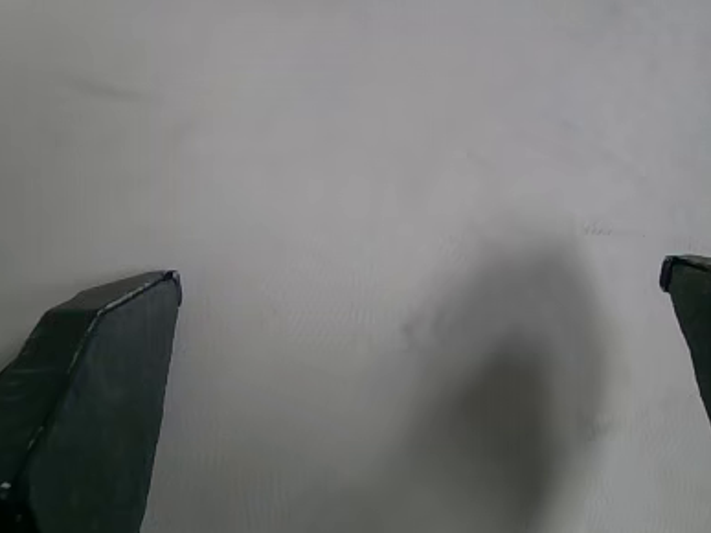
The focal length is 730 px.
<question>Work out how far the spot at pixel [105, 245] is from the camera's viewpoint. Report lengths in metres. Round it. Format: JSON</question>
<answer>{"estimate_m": 0.10}</answer>
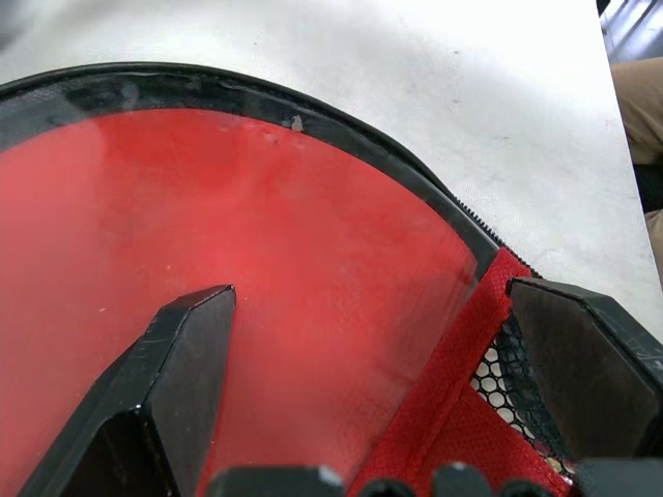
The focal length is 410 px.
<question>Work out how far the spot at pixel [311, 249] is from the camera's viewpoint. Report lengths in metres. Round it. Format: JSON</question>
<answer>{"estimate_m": 0.12}</answer>
